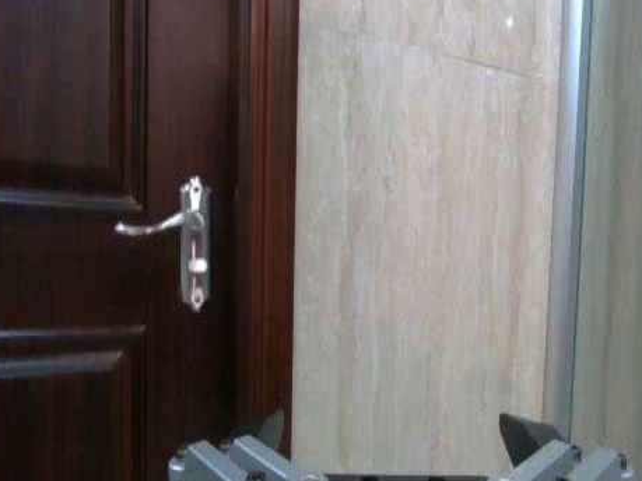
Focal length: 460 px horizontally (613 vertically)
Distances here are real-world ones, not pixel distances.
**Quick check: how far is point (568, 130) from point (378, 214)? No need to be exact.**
39 cm.

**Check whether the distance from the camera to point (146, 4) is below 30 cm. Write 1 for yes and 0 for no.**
0

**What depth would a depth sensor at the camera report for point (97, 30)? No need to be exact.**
68 cm.

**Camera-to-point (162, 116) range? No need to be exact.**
69 cm.

